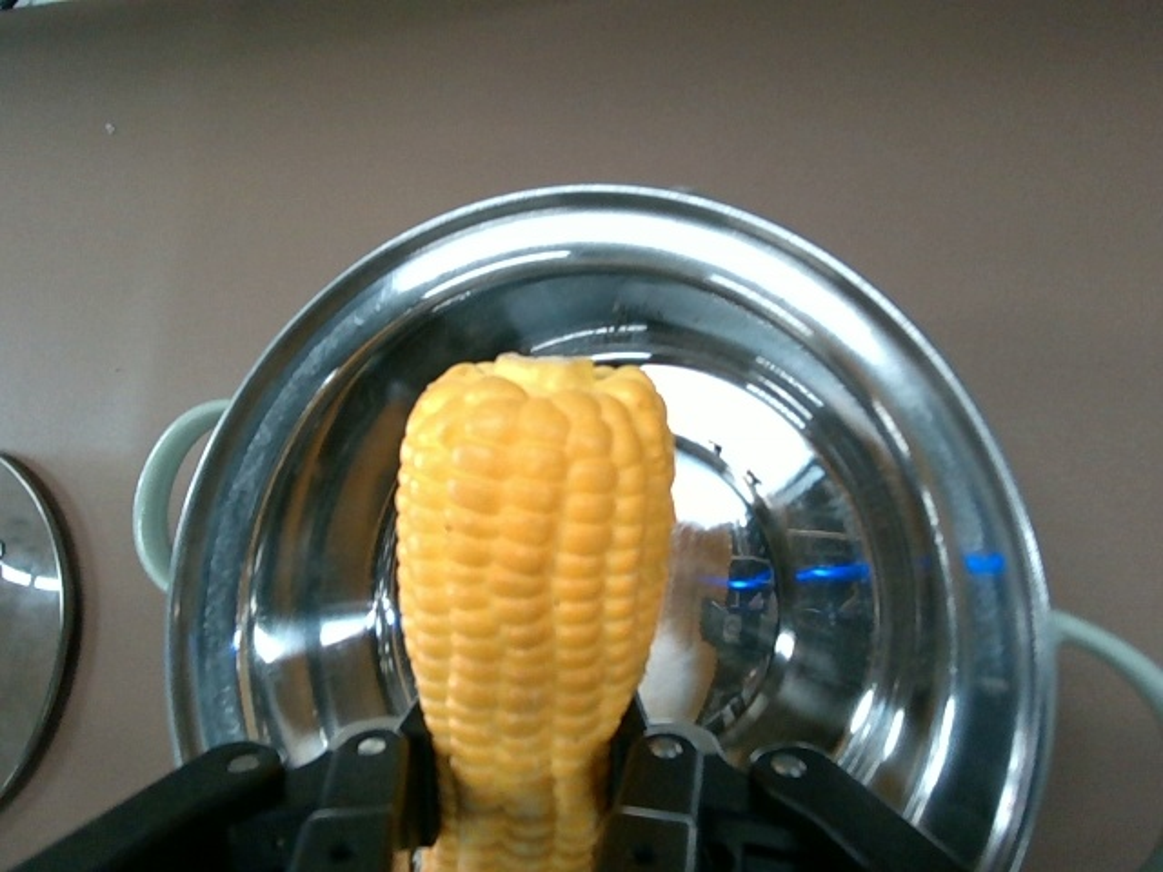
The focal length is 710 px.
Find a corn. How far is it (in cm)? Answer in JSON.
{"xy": [535, 509], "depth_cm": 9.8}
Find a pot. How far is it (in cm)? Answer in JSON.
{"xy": [858, 613], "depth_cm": 23.4}
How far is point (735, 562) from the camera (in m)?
0.27
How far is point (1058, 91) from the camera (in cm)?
30.1
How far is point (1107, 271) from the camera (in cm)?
28.3
